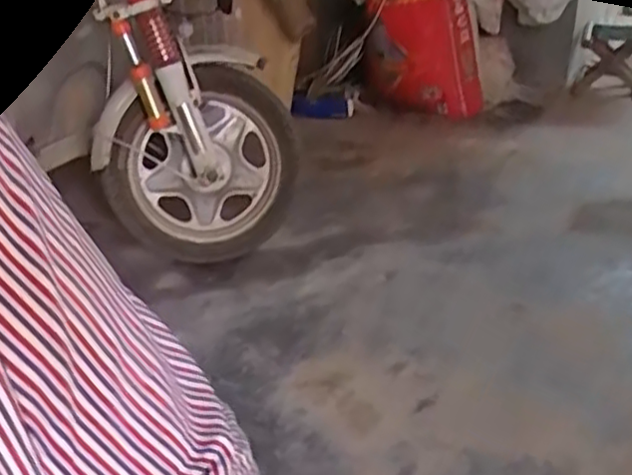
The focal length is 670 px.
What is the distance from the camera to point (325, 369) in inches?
42.59

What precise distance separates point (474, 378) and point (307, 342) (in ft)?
0.92

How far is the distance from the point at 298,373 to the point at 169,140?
58.7cm

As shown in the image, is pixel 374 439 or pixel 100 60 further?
pixel 100 60

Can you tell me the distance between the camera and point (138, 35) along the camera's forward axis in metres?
1.28

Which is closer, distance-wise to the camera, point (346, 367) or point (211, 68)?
point (346, 367)

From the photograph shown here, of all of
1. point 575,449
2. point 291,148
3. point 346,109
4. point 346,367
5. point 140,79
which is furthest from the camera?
point 346,109

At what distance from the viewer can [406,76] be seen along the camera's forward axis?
2.40 metres

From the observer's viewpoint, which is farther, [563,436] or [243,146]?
[243,146]

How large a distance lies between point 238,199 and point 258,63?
0.30 metres

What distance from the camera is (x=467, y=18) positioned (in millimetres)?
2412

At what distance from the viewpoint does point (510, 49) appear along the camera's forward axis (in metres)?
2.67

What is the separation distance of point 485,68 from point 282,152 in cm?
163.2

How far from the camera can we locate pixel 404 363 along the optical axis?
3.622ft

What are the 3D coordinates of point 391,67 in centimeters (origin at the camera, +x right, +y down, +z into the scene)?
(27.9, -63.1, 248.7)

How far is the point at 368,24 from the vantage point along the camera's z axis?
239.0 centimetres

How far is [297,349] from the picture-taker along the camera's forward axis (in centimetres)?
112.9

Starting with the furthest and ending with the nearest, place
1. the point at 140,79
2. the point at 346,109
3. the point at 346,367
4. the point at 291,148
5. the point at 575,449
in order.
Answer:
the point at 346,109 → the point at 291,148 → the point at 140,79 → the point at 346,367 → the point at 575,449

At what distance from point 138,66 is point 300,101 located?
1.29 metres

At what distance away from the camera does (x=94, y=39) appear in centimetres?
138.3

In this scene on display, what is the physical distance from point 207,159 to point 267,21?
4.057ft

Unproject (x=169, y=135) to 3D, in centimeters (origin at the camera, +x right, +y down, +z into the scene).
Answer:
(-30.4, -21.2, 139.4)

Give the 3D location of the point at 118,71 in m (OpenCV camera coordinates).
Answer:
(-0.401, -0.337, 1.360)
